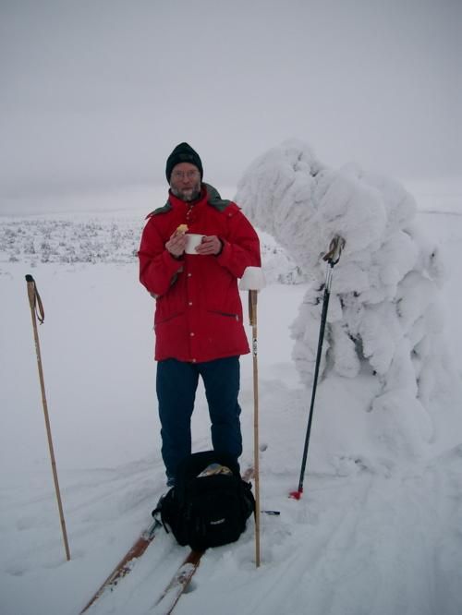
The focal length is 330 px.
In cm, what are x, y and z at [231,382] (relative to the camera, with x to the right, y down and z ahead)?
(0, 58, 253)

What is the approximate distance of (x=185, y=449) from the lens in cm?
262

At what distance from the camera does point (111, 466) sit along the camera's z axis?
121 inches

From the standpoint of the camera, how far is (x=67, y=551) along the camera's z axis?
2.08 m

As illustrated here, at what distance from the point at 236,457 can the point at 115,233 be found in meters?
25.9

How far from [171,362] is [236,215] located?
1.20 metres

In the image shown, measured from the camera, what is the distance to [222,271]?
2465 mm

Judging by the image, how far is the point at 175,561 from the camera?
81.1 inches

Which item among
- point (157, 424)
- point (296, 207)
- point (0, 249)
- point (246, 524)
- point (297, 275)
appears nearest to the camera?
point (246, 524)

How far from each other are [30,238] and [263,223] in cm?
2074

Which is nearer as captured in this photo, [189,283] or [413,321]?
[189,283]

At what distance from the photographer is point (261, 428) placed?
346cm

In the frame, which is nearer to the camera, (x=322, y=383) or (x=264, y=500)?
(x=264, y=500)

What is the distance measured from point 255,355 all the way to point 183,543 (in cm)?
129

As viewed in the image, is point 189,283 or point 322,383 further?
point 322,383

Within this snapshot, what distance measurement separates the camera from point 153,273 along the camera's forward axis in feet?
7.48

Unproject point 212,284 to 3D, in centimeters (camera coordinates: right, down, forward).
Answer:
(-13, -17, 243)

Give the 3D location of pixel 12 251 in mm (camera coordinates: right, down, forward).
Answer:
(-9884, -2529, 14969)

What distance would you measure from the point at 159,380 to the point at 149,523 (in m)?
0.99

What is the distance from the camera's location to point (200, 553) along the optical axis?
2086 millimetres

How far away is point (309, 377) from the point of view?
3459 mm

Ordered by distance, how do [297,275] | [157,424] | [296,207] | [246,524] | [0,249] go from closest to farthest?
[246,524] → [296,207] → [157,424] → [297,275] → [0,249]

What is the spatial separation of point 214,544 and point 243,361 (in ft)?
10.4
